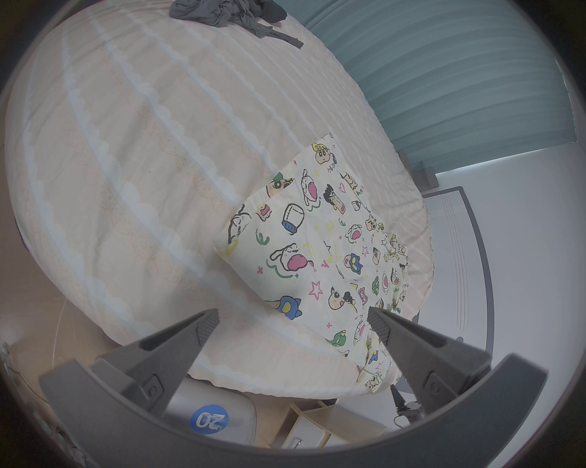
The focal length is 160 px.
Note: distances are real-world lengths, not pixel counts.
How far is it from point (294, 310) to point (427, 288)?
708mm

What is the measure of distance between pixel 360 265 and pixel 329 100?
0.471 meters

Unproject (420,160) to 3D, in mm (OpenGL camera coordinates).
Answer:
(1307, 747, -1243)

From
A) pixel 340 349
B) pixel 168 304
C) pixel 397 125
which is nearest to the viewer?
pixel 168 304

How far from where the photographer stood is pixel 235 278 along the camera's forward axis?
0.146 m

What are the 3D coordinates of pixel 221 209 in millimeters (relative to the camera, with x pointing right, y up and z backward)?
(-71, 25, -150)

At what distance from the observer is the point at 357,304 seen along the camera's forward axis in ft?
0.791

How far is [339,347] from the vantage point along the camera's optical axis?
0.715 feet

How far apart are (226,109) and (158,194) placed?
0.470 feet

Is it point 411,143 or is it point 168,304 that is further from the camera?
point 411,143

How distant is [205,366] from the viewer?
11.4cm

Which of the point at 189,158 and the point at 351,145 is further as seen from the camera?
the point at 351,145

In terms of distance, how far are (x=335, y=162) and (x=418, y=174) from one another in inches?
60.04

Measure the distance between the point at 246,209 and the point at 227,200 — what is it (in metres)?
0.033

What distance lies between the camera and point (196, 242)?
128 millimetres

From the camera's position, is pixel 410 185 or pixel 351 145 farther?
pixel 410 185

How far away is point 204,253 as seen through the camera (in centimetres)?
13.2

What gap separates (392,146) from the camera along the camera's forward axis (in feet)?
3.072

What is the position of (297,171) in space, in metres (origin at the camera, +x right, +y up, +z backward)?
(0.008, 0.094, -0.226)

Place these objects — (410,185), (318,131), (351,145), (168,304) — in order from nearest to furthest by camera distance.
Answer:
(168,304)
(318,131)
(351,145)
(410,185)

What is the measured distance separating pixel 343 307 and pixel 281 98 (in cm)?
37.3

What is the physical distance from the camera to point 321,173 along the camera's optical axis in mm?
271

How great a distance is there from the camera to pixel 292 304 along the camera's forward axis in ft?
0.567
